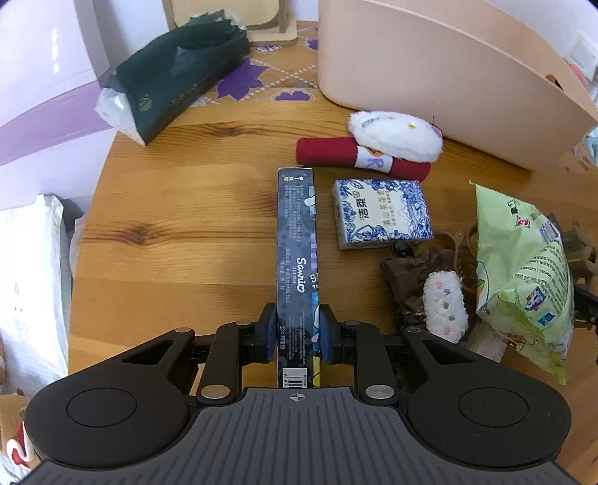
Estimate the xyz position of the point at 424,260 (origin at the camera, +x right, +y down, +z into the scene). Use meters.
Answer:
(0.078, 0.010, 0.162)

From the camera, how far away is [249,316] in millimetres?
174

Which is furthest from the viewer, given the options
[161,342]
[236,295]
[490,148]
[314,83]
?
[314,83]

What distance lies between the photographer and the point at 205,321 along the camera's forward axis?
0.172 m

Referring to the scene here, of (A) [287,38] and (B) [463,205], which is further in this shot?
(A) [287,38]

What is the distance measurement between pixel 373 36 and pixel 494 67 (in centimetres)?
8.7

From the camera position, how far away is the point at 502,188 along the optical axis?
219mm

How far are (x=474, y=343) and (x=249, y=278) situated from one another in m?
0.157

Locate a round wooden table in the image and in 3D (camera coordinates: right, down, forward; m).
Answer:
(179, 231), at (-0.088, -0.010, 0.193)

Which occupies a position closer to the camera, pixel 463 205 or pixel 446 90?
pixel 446 90

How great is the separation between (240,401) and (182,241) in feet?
0.508

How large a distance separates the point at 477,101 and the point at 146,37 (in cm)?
45.5

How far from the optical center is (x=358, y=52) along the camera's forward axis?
0.163m

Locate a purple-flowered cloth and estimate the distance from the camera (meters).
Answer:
(258, 78), 0.253 meters

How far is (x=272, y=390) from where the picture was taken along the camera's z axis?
6.3cm

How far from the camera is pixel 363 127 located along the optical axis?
7.08 inches

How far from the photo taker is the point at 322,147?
0.195 m

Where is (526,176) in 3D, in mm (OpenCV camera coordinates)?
(255, -77, 228)

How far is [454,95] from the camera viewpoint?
0.167 m
